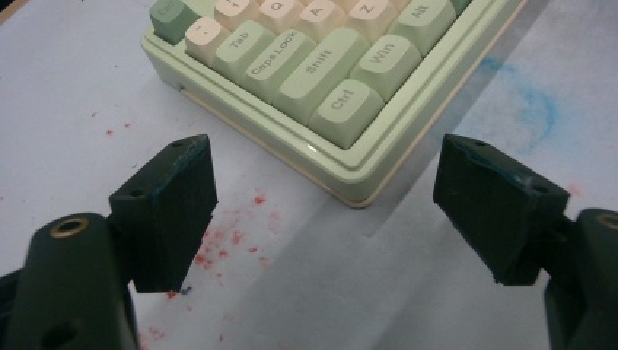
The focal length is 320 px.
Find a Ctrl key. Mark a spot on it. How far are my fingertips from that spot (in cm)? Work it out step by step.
Where the fingertips would meet: pixel (323, 161), depth ≈ 10.8 cm
Ctrl key: pixel (350, 107), depth ≈ 10.5 cm
Forward = object depth − fingertip depth = 10.5 − 10.8 = -0.3 cm
Right of the fingertips ≈ 0.9 cm
Down from the fingertips ≈ -1.8 cm
Total distance = √(forward² + right² + down²) = √((-0.3)² + 0.9² + (-1.8)²) = 2.0 cm
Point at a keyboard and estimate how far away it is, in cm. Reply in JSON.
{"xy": [331, 76], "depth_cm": 11.5}
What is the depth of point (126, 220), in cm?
7.2
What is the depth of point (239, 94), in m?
0.128
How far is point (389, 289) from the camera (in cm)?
10.5
